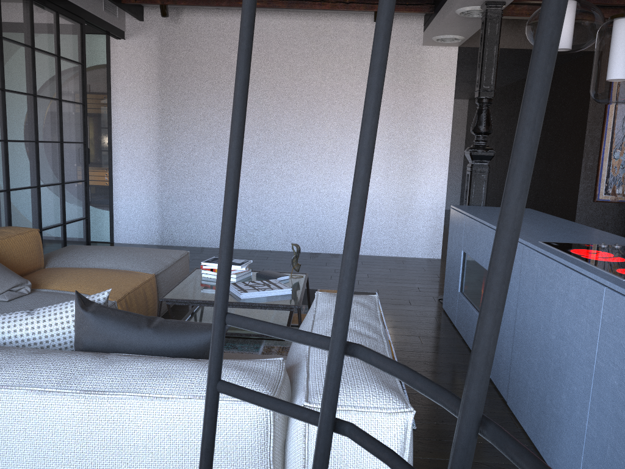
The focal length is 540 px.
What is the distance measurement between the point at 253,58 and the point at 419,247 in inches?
114

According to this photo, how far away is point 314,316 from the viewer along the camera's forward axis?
1971 mm

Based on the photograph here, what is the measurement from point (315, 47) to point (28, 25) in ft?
9.66

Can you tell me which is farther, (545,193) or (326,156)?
(545,193)

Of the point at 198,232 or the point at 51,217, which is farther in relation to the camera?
the point at 198,232

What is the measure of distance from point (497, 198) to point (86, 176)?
6.73 meters

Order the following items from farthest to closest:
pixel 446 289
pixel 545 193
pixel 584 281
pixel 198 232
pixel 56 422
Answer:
pixel 545 193 → pixel 198 232 → pixel 446 289 → pixel 584 281 → pixel 56 422

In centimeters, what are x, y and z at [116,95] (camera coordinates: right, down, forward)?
(-228, -166, 630)

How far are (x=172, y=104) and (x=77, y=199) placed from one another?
1678mm

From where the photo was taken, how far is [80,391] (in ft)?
4.27

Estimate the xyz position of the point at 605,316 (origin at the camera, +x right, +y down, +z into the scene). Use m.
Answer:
(0.96, 0.26, 1.78)

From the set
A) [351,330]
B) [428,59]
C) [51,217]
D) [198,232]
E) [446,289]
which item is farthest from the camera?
[198,232]

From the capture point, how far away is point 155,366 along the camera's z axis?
4.58ft

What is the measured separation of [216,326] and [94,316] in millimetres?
1247

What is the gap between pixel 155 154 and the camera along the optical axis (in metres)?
6.39

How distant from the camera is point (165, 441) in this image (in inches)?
50.1

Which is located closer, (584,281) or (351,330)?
(351,330)

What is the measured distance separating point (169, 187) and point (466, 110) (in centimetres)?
770

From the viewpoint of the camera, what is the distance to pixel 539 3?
5.31 meters

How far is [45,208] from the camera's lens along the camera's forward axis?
4.71 metres

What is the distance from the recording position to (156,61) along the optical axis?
6.21 meters

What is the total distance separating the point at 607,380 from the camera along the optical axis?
1.74 meters

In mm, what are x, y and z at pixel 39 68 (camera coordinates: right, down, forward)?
(-2273, -1408, 4504)
